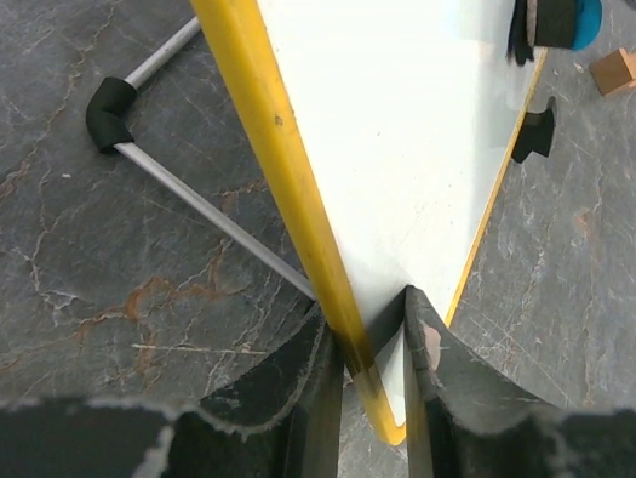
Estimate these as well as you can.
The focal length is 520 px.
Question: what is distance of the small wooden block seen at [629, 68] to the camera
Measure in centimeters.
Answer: 35.1 cm

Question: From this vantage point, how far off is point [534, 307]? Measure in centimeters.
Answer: 26.4 cm

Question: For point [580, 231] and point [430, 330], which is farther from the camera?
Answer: Point [580, 231]

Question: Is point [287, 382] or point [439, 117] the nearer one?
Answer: Point [287, 382]

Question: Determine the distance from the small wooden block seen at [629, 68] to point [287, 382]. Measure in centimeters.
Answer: 37.9 cm

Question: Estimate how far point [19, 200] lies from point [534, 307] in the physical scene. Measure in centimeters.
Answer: 23.0 cm

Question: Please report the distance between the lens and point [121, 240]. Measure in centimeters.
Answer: 17.6 cm

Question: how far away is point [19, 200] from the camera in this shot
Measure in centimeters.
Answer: 16.6 cm

